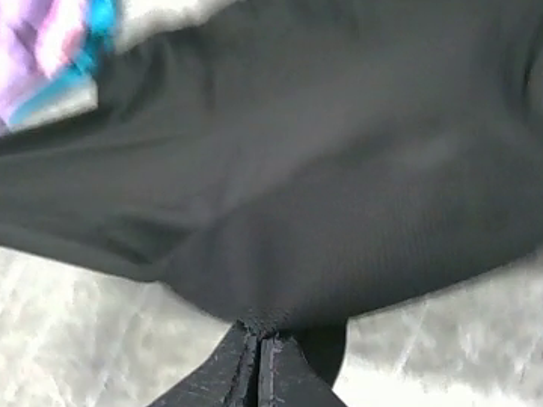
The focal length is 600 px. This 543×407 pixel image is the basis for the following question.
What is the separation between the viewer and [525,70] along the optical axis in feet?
1.236

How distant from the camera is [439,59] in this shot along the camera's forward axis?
1.301ft

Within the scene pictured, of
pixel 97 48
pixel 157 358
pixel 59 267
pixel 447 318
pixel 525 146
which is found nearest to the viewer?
pixel 525 146

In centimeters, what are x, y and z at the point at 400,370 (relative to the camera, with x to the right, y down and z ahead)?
(8.9, 11.5, 40.1)

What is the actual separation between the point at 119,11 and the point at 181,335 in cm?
45.2

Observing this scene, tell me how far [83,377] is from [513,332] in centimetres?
42.8

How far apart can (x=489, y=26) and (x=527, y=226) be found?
0.137 m

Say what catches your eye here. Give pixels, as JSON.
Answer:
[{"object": "shirt", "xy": [364, 153]}]

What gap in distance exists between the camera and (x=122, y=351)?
0.575 metres

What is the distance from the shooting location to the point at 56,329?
2.145 feet

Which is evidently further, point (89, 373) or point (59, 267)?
point (59, 267)

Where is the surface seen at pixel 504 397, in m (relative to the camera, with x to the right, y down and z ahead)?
(0.144, 0.120, 0.355)

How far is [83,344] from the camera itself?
0.615 metres

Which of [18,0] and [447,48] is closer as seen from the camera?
[447,48]

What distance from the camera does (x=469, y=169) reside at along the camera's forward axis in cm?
35.4

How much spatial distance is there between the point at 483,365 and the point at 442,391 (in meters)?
0.032

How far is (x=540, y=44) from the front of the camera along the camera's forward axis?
1.250 feet

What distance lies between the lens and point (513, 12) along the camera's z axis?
0.392m
